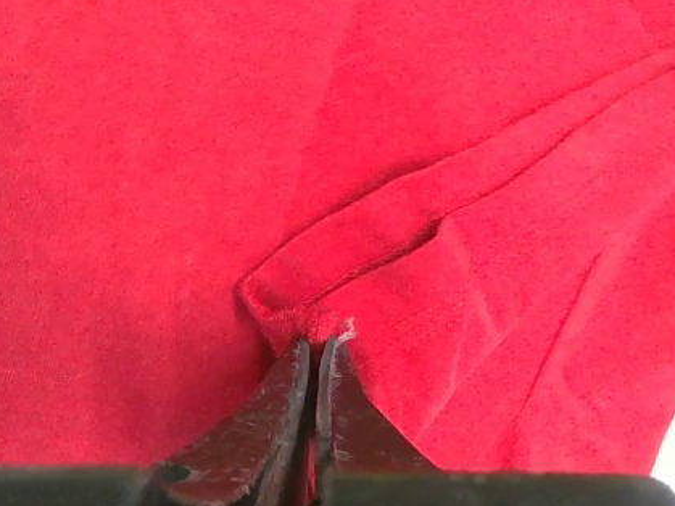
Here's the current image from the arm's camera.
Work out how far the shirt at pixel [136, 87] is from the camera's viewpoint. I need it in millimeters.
142
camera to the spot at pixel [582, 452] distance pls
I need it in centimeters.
22.0
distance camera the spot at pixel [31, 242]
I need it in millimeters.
141
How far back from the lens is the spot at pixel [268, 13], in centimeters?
14.9
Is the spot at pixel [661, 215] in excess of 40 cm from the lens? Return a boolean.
false
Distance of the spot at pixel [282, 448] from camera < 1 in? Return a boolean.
false
